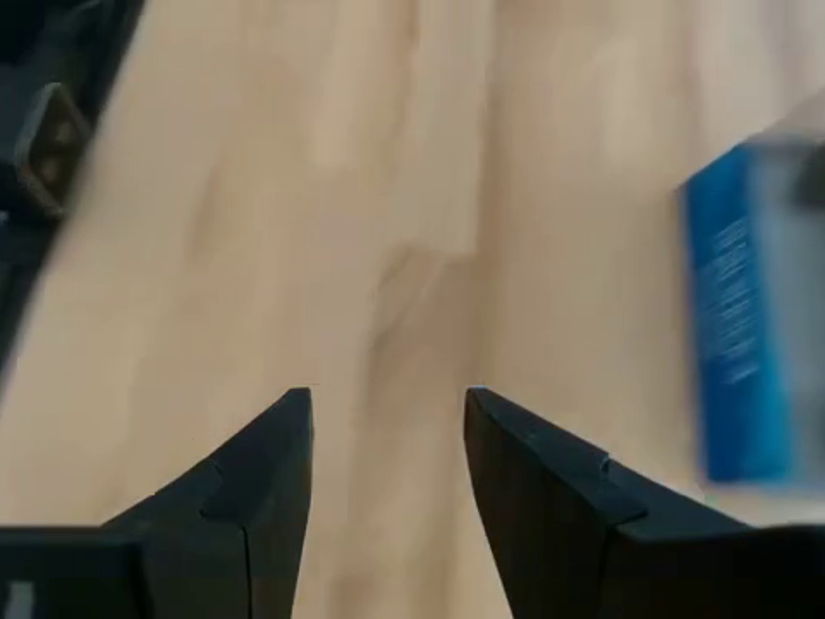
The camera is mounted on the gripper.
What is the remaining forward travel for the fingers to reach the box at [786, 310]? 131 millimetres.
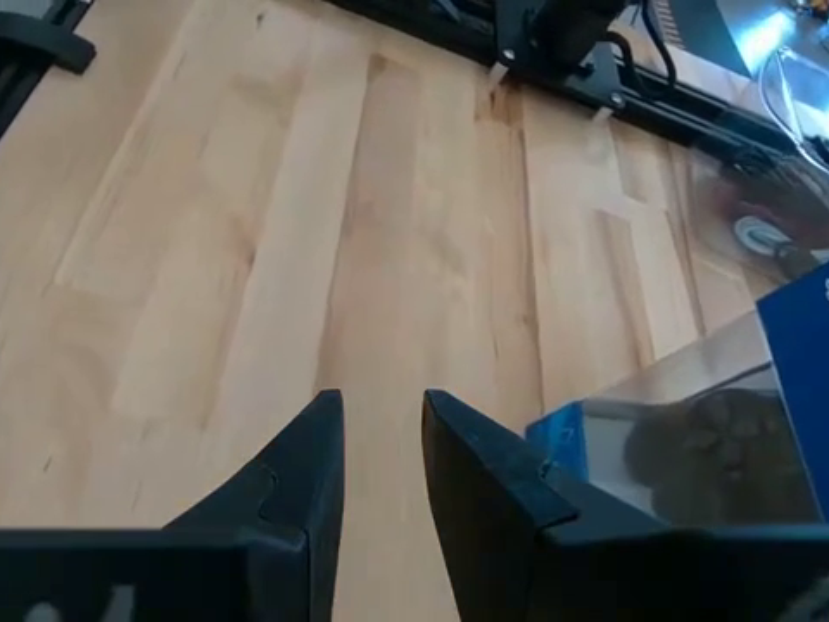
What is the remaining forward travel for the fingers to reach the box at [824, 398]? 49 millimetres.
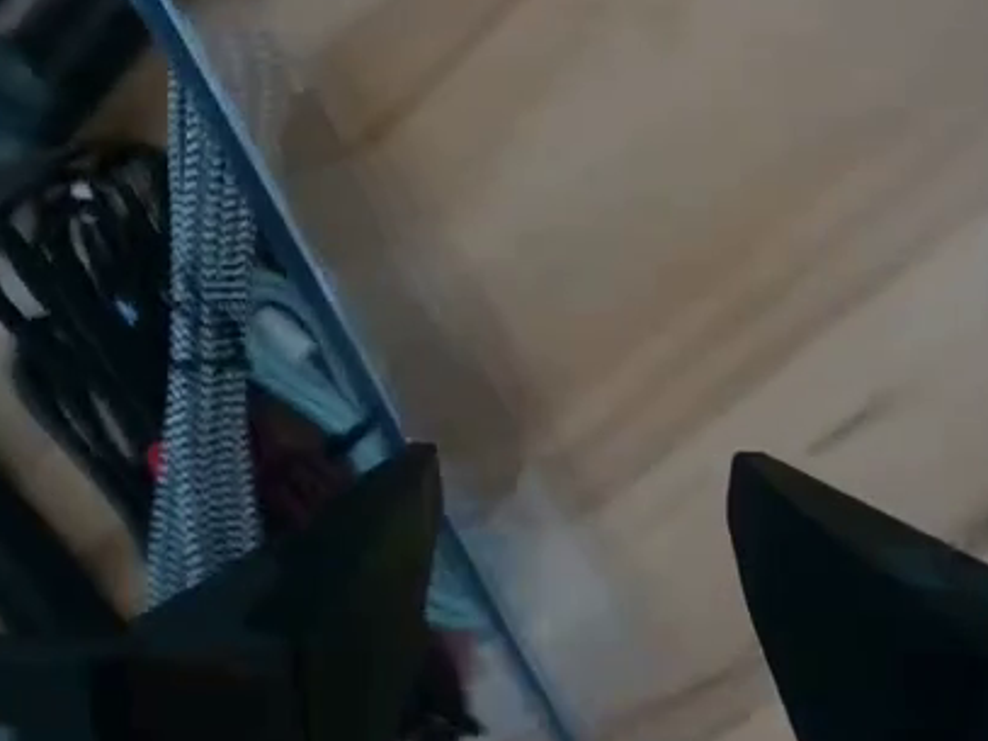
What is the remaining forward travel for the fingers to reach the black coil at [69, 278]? 105 millimetres.
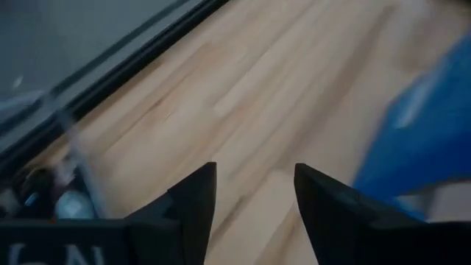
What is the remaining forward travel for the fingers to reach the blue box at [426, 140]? 85 millimetres.
